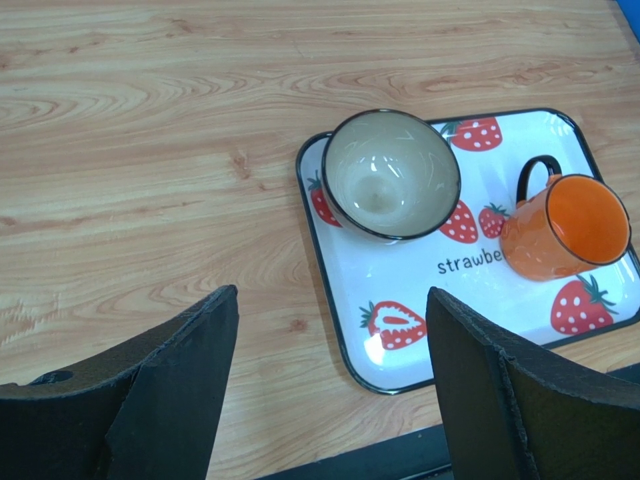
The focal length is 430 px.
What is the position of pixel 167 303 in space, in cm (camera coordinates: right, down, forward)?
(-13.5, 5.6, 38.7)

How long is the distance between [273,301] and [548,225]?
0.26 meters

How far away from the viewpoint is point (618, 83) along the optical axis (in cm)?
57.4

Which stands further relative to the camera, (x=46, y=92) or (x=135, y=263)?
(x=46, y=92)

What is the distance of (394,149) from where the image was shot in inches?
16.89

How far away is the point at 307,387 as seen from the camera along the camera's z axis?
38.3 centimetres

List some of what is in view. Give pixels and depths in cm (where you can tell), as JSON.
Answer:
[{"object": "white strawberry tray", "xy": [485, 309]}, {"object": "orange mug", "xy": [569, 228], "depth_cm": 44.2}]

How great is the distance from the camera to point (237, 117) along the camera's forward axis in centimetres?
45.8

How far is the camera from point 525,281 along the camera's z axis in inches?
17.72

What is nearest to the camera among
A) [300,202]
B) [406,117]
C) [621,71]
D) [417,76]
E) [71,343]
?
[71,343]

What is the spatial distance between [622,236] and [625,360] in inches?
5.96

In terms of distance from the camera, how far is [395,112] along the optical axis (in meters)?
0.41

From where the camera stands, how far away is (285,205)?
1.429ft

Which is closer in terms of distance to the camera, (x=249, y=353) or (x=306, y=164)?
(x=249, y=353)

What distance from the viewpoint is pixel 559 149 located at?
51.2cm

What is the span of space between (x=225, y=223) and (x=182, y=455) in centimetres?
33.6

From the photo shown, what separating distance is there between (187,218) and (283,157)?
115 mm

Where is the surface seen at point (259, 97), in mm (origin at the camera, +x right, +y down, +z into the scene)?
(-65, -154, 470)
